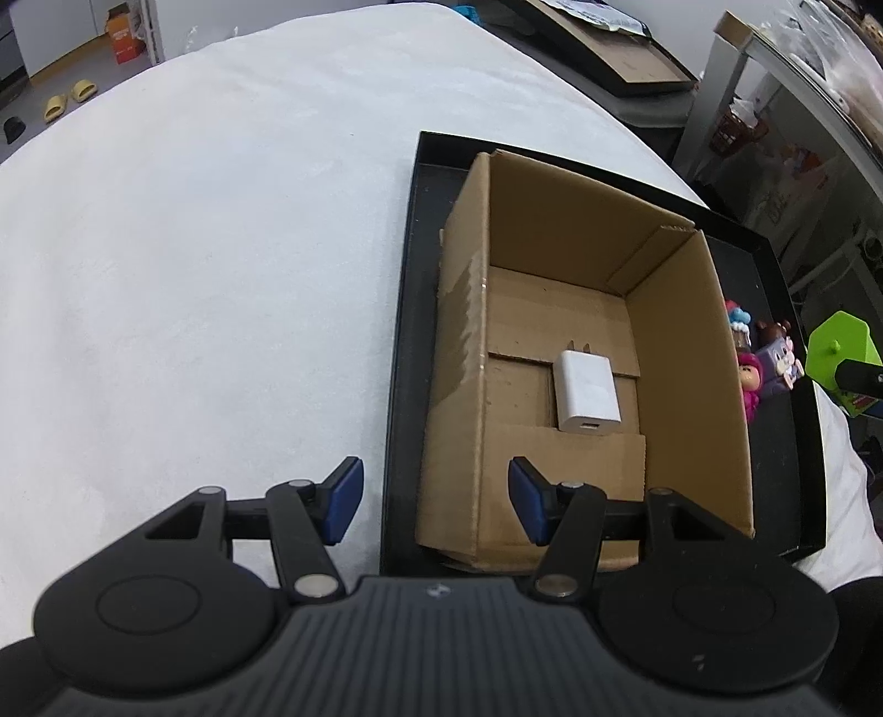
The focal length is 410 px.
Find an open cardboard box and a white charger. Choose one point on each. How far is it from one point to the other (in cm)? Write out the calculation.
Open cardboard box: at (690, 353), depth ≈ 21.6 cm
White charger: at (588, 393), depth ≈ 22.9 cm
Difference across the image ≈ 7.0 cm
Depth difference = 22.9 − 21.6 = 1.3 cm
Straight-line distance = √(difference across the image² + depth difference²) = √(7.0² + 1.3²) = 7.1 cm
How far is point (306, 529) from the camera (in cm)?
7.8
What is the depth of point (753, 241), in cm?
35.3
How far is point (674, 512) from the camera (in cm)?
8.0
